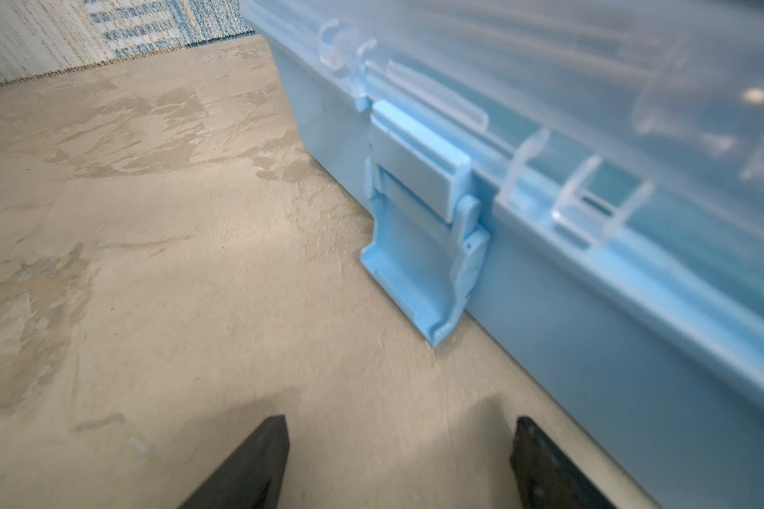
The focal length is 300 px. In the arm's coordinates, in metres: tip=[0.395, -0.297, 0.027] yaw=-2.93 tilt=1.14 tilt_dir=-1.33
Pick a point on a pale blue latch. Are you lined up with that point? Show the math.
Pale blue latch: pixel (410, 149)
Going straight down, the gripper lands at: (397, 442)
Error right in the picture ≈ 0.007 m
Error up in the picture ≈ 0.050 m
Picture right, in the arm's axes = (cos(yaw), sin(yaw)) = (cos(-2.93), sin(-2.93)) = (-0.978, -0.210)
Picture up, in the arm's axes = (-sin(yaw), cos(yaw)) = (0.210, -0.978)
Move = error right * picture right + error up * picture up = 0.007 * (-0.978, -0.210) + 0.050 * (0.210, -0.978) = (0.004, -0.050) m
New position = tip + move = (0.395, -0.297) + (0.004, -0.050) = (0.399, -0.347) m
Distance to move = sqrt(0.004^2 + (-0.050)^2) = 0.050 m
Lined up (within 0.02 m)? 0.050 >= 0.02, so no
